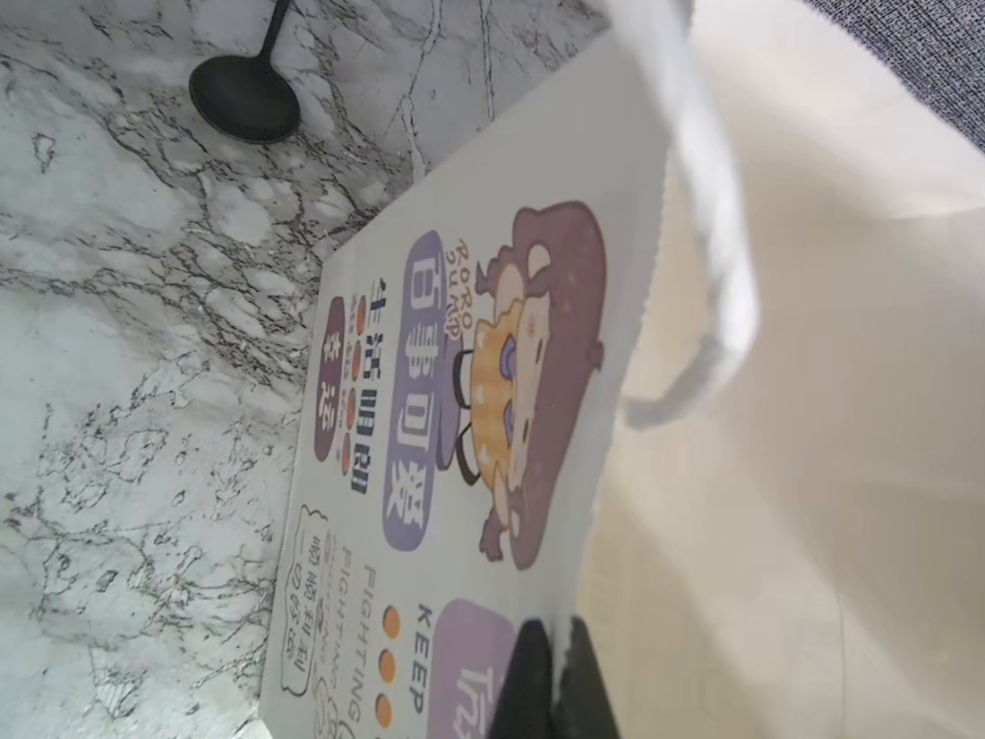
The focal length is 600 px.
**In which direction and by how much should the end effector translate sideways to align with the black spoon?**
0.140 m to the left

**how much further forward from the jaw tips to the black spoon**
0.245 m

